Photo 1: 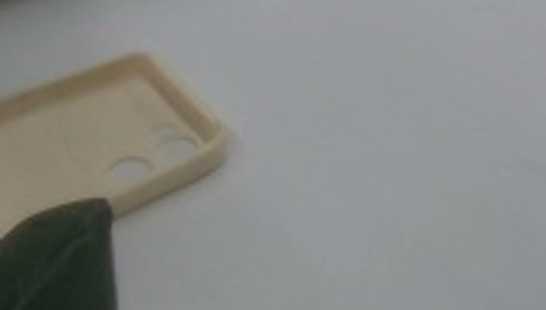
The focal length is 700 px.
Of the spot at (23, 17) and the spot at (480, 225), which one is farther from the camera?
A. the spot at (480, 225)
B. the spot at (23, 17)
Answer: B
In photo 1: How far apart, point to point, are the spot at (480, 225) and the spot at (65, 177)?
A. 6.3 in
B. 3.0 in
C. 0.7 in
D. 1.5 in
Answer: A
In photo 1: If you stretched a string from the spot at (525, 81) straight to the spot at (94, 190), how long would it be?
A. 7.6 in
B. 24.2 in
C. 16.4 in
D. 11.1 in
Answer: A
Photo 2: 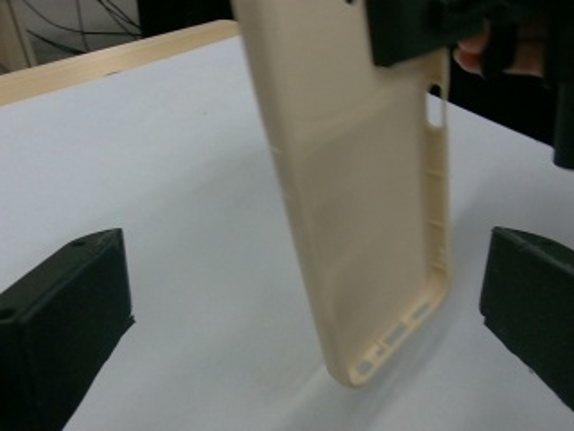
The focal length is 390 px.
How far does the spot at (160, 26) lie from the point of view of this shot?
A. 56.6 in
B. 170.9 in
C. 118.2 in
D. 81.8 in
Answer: A
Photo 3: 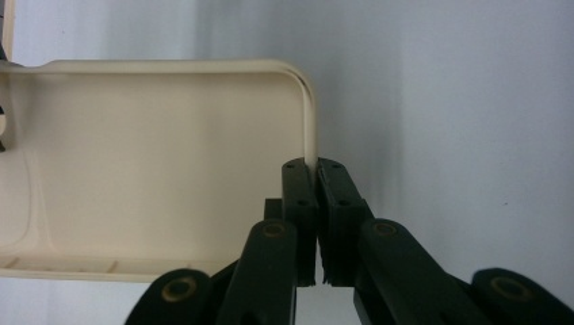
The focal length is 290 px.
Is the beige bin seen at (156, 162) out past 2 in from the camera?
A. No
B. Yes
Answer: B
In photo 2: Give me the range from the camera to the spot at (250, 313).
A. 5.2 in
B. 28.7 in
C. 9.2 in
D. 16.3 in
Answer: C
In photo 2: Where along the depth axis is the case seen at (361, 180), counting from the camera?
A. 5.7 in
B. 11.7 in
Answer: A
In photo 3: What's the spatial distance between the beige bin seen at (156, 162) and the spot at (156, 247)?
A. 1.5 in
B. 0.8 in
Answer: A
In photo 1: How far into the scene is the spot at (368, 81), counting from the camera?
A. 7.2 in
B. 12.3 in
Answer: B
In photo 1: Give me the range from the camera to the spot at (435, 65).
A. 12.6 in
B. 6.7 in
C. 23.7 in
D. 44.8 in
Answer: A
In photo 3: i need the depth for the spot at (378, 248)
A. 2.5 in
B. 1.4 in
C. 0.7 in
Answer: A
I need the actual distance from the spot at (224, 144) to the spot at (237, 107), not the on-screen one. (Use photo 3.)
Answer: 0.6 in
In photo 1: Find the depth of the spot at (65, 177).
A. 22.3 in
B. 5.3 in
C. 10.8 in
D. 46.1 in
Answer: C
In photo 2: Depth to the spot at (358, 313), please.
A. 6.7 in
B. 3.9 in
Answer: A
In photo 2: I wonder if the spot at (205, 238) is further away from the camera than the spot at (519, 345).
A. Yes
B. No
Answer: A
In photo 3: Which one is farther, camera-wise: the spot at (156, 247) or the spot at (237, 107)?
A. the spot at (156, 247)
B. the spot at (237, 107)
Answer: A
